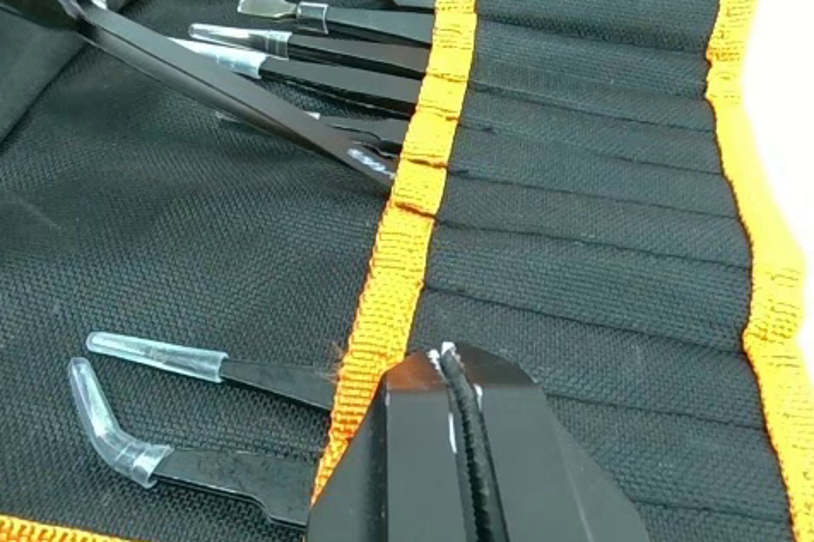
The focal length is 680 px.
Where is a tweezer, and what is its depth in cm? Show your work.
Position in the image: (395, 58)
Opposite edges: (188, 29), (427, 63)
Span in the image = √((427 − 188)² + (63 − 29)²) = 241 px
Real span ≈ 5.5 cm
Depth = focal length × real span ÷ span in the image = 680 × 5.5 ÷ 241 = 15.5 cm
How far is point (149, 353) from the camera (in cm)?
10.5
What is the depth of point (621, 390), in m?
0.105
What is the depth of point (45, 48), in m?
0.140
